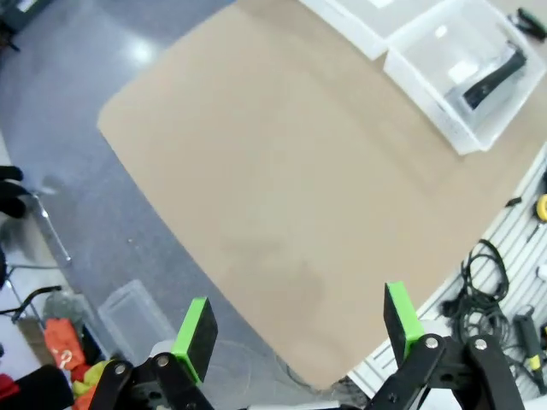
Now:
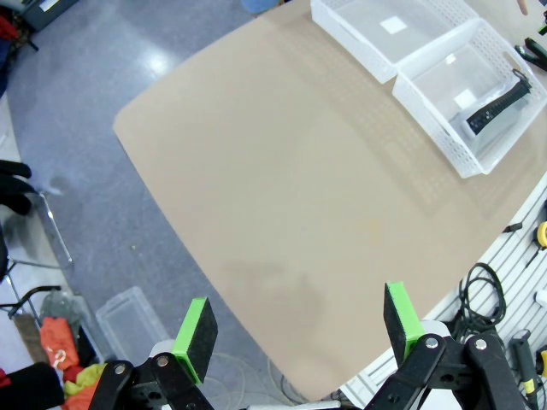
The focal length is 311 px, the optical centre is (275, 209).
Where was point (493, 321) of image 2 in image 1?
[496, 298]
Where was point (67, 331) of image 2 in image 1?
[70, 331]
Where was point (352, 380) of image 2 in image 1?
[359, 365]
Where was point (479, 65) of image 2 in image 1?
[472, 37]
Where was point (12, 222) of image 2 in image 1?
[8, 226]
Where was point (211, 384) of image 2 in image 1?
[217, 372]
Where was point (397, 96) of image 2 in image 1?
[388, 73]
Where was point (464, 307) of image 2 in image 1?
[467, 285]
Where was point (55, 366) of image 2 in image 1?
[62, 366]
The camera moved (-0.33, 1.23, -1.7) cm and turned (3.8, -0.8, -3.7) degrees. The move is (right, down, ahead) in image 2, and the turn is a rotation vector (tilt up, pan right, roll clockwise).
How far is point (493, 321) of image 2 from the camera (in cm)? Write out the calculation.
Same point in image 1: (496, 298)
Lens distortion: too large to triangulate
Estimated depth ≈ 52.6 cm
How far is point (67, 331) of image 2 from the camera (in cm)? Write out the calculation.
Same point in image 1: (70, 331)
Lens distortion: too large to triangulate
Estimated depth ≈ 111.7 cm
